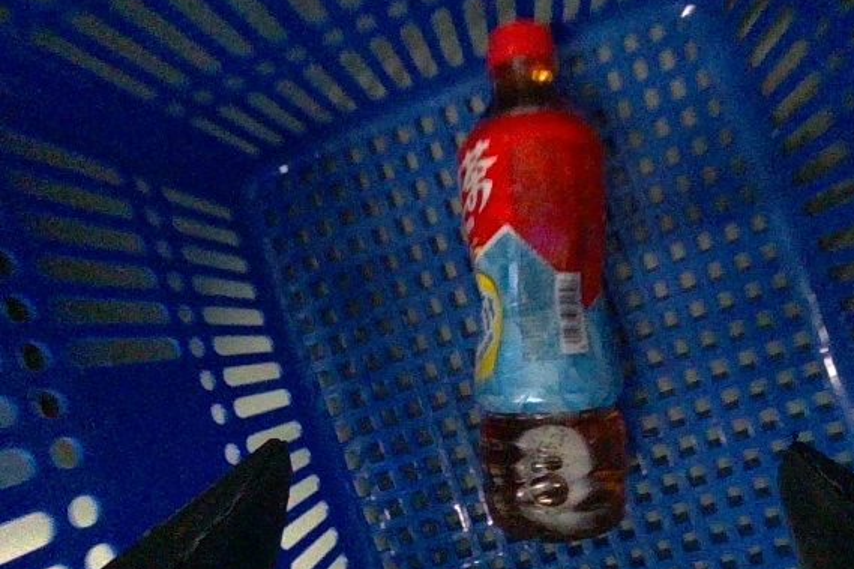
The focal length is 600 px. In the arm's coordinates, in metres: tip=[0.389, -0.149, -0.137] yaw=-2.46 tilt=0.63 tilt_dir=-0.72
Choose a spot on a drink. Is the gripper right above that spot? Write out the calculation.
Drink: pixel (541, 295)
Where the gripper would land: (540, 419)
Error right in the image ≈ 0.000 m
Error up in the image ≈ 0.051 m
Image right, in the arm's axes = (cos(yaw), sin(yaw)) = (cos(-2.46), sin(-2.46)) = (-0.777, -0.630)
Image up, in the arm's axes = (-sin(yaw), cos(yaw)) = (0.630, -0.777)
Move = error right × image right + error up × image up = 0.000 × (-0.777, -0.630) + 0.051 × (0.630, -0.777) = (0.032, -0.040) m
Target = tip + move = (0.389, -0.149) + (0.032, -0.040) = (0.421, -0.189) m
Distance to move = √(0.032² + (-0.040)²) = 0.051 m
Lined up (within 0.02 m)? 0.051 ≥ 0.02, so no
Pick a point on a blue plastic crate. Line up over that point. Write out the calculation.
Blue plastic crate: pixel (751, 370)
Where the gripper would land: (540, 419)
Error right in the image ≈ 0.103 m
Error up in the image ≈ 0.024 m
Image right, in the arm's axes = (cos(yaw), sin(yaw)) = (cos(-2.46), sin(-2.46)) = (-0.777, -0.630)
Image up, in the arm's axes = (-sin(yaw), cos(yaw)) = (0.630, -0.777)
Move = error right × image right + error up × image up = 0.103 × (-0.777, -0.630) + 0.024 × (0.630, -0.777) = (-0.065, -0.084) m
Target = tip + move = (0.389, -0.149) + (-0.065, -0.084) = (0.324, -0.233) m
Distance to move = √((-0.065)² + (-0.084)²) = 0.106 m
Lined up already (within 0.02 m)? 0.106 ≥ 0.02, so no
